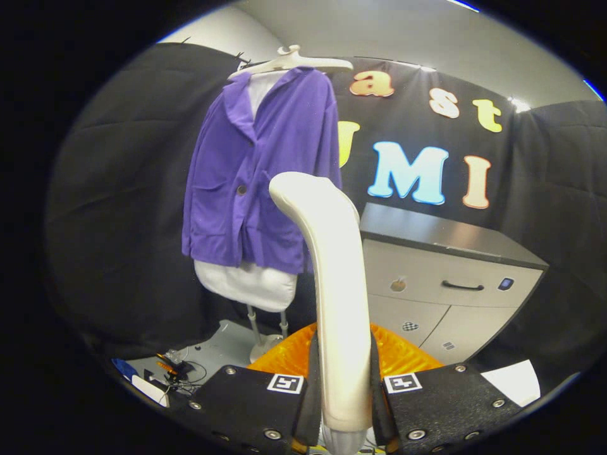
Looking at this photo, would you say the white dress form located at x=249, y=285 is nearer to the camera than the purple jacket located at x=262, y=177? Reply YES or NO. NO
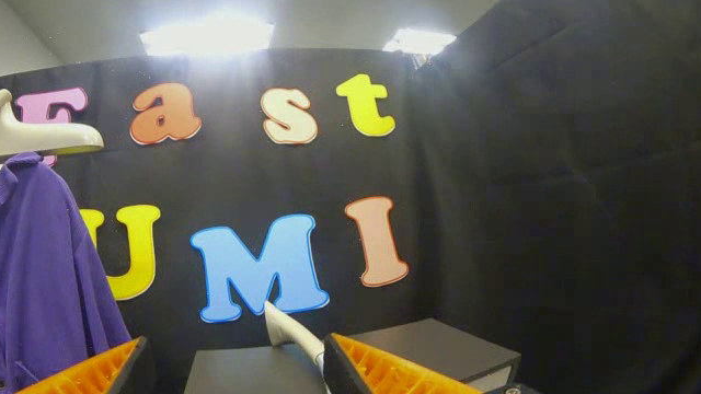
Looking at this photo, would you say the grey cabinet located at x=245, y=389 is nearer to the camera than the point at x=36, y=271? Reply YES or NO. NO
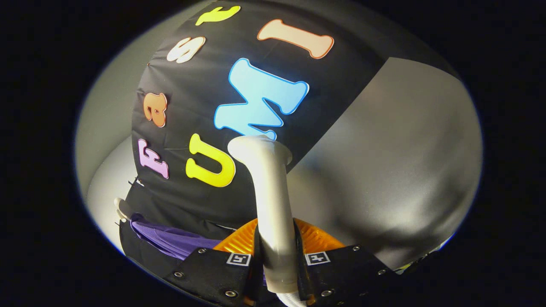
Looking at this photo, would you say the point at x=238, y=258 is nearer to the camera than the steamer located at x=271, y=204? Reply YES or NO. YES
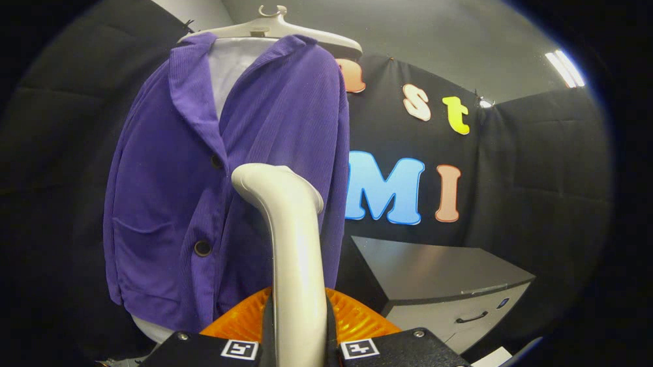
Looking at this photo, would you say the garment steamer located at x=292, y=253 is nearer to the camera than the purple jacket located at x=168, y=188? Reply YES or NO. YES
